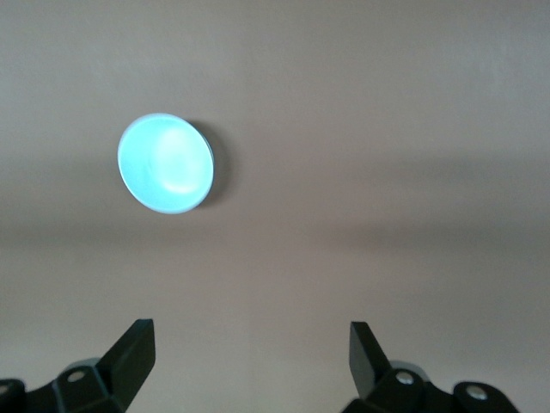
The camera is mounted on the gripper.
How far left/right, up/down and in/out from the fingertips is the blue bowl near (165, 164)? Reply in plain English.
I can touch the blue bowl near (165, 164) with my fingertips by moving 137 mm to the left, 84 mm up and 298 mm forward.
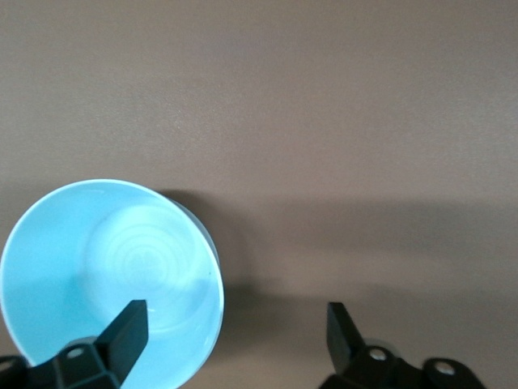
How far left/right, up/down and in/out from the fingertips is the blue bowl near (98, 267)? Reply in plain English.
I can touch the blue bowl near (98, 267) with my fingertips by moving 95 mm to the left, 9 mm up and 42 mm forward.
